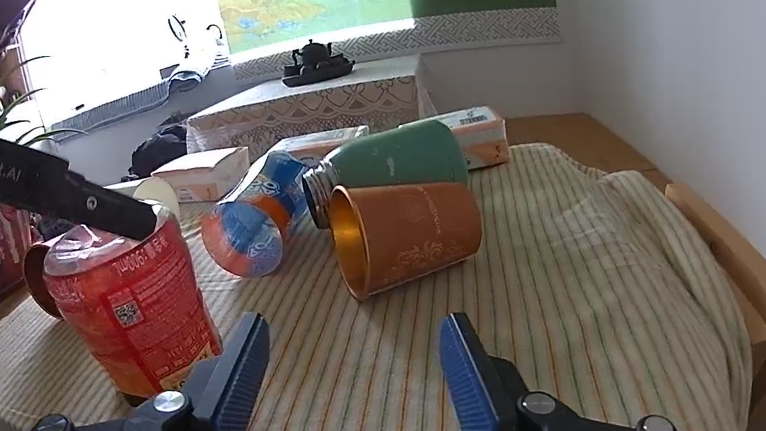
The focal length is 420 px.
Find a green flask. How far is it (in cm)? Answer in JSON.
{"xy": [420, 151], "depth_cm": 31.7}
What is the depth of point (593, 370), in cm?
16.5
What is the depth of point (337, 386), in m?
0.203
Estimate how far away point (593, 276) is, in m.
0.226
